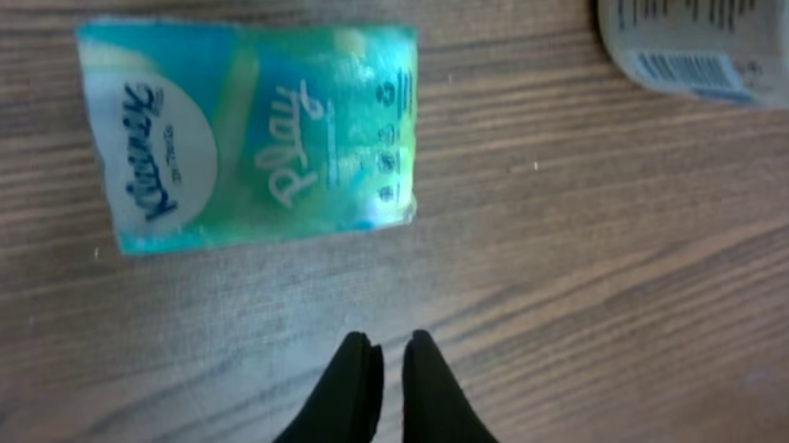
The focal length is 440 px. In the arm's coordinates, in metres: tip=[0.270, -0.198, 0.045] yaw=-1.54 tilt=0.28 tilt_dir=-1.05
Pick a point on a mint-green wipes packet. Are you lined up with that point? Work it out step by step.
Mint-green wipes packet: pixel (254, 119)
Where the gripper would land: (333, 249)
Gap right in the picture ≈ -0.022 m
Gap up in the picture ≈ 0.048 m
Picture right, in the arm's axes = (cos(yaw), sin(yaw)) = (cos(-1.54), sin(-1.54)) = (0.031, -1.000)
Picture up, in the arm's axes = (-sin(yaw), cos(yaw)) = (1.000, 0.031)
Move = gap right * picture right + gap up * picture up = -0.022 * (0.031, -1.000) + 0.048 * (1.000, 0.031) = (0.047, 0.023) m
Goal = tip + move = (0.270, -0.198) + (0.047, 0.023) = (0.317, -0.175) m
Distance to move = sqrt(0.047^2 + 0.023^2) = 0.052 m
Lined up (within 0.02 m)? 0.052 >= 0.02, so no
